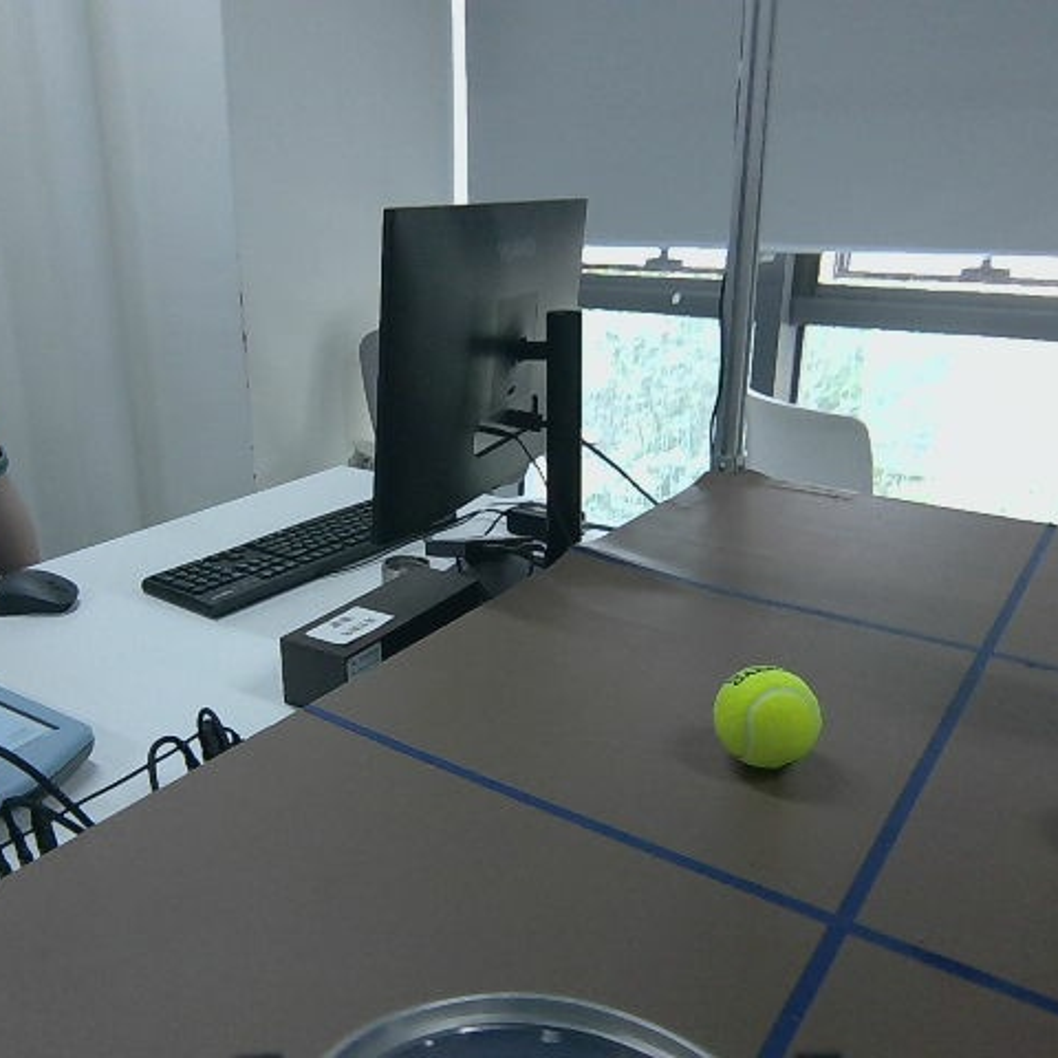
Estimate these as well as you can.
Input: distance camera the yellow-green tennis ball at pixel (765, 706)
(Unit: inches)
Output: Close to 25.8 inches.
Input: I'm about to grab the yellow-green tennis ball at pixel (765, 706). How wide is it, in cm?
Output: I'd put it at 6.6 centimetres.
